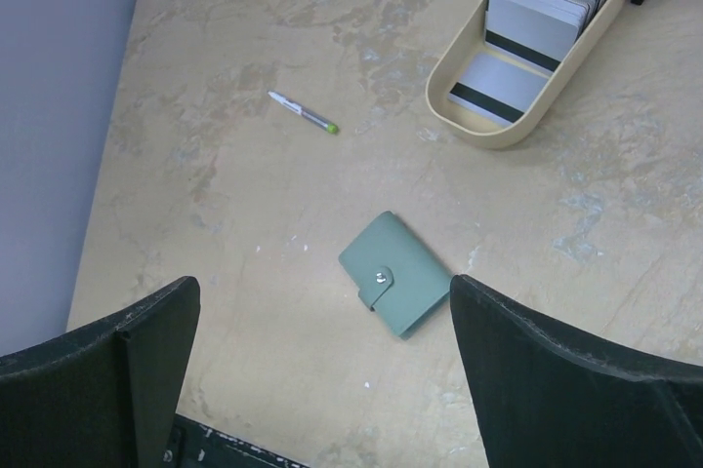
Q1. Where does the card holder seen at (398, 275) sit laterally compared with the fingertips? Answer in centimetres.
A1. 7 centimetres to the right

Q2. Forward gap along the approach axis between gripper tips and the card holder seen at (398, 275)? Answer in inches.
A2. about 6 inches

